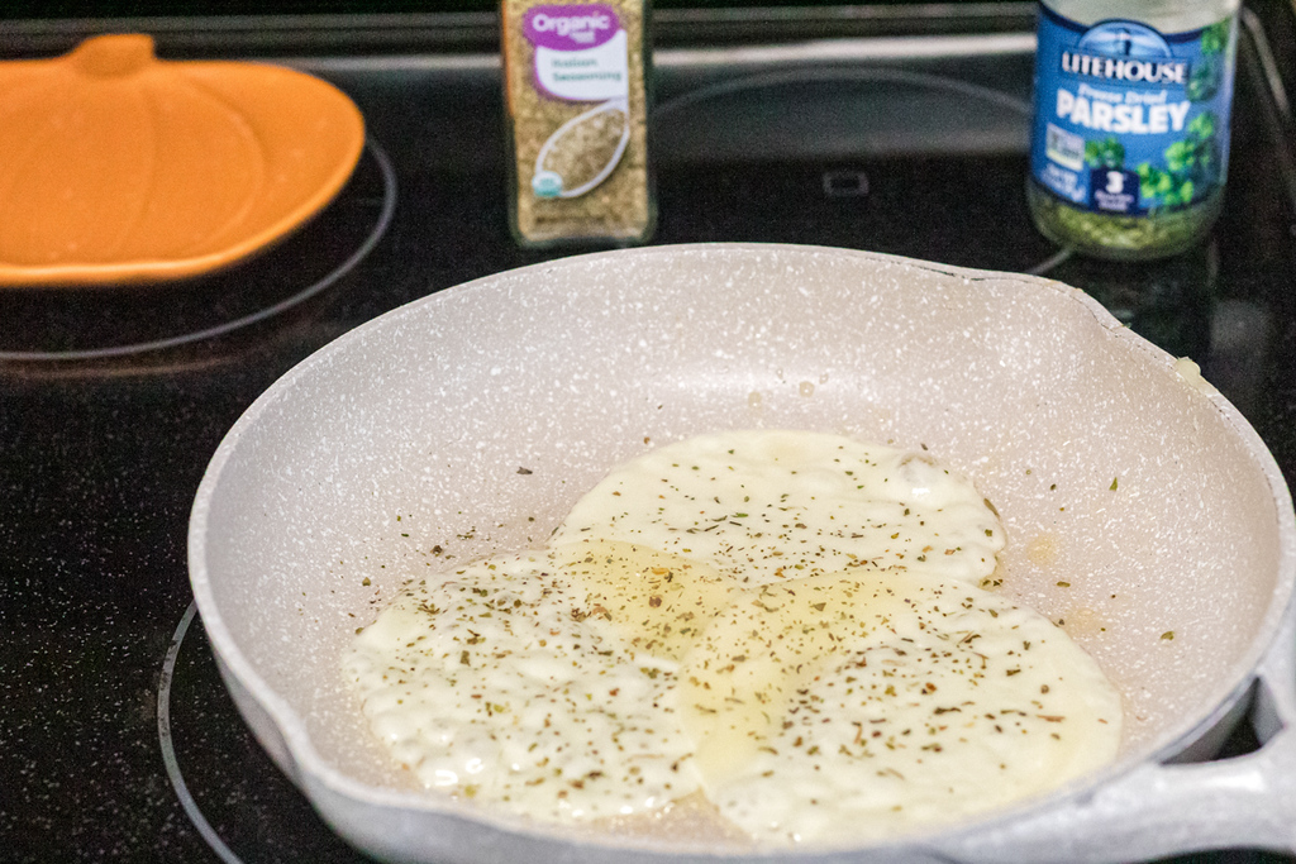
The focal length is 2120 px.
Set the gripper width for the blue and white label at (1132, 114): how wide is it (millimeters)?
Just about 55 millimeters.

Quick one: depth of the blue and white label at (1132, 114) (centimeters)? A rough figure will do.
Roughly 60 centimeters from the viewpoint.

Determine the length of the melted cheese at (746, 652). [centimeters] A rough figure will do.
Estimated 18 centimeters.

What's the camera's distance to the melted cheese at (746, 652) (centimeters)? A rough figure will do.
That's 51 centimeters.

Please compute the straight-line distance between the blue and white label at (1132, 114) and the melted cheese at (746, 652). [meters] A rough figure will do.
I get 0.20 meters.

